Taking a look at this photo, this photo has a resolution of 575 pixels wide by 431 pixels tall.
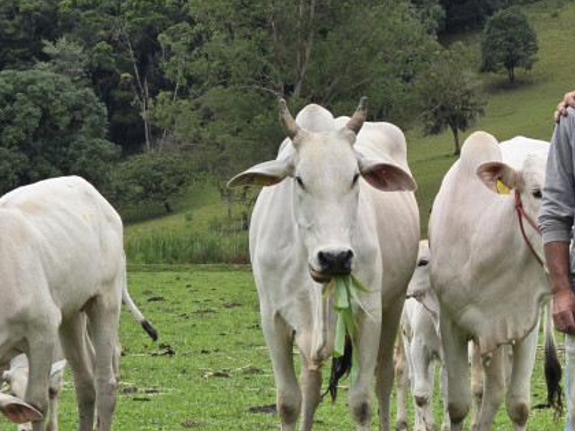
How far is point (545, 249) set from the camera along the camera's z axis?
6126mm

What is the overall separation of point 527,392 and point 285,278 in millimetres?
1847

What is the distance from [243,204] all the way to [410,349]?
159ft

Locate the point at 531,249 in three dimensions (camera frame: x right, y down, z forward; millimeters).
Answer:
(1647, 231, 8272)

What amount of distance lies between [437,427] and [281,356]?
459cm

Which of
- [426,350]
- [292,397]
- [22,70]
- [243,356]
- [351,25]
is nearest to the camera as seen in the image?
[292,397]

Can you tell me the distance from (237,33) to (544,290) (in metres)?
39.9

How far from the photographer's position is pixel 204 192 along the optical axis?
232 feet

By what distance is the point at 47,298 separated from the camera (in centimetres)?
890

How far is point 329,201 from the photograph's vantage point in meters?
7.94

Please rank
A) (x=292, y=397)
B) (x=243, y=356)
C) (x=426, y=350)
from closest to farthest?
(x=292, y=397)
(x=426, y=350)
(x=243, y=356)

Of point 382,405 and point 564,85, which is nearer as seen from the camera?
point 382,405

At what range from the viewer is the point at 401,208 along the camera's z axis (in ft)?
31.0

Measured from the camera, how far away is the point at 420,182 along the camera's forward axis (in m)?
57.4

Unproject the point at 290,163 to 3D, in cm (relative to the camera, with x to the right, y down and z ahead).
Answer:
(3, -34, 822)

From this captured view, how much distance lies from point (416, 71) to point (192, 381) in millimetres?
35588

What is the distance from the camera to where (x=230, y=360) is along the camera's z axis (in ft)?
60.5

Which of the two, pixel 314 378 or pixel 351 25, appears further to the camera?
pixel 351 25

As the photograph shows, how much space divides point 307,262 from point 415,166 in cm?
5379

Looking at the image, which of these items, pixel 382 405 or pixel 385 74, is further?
pixel 385 74

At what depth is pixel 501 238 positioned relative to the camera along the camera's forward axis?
8.46m

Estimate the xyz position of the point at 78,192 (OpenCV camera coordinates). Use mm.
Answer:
(-1745, -196, 10731)

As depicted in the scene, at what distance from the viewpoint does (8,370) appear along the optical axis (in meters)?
12.0
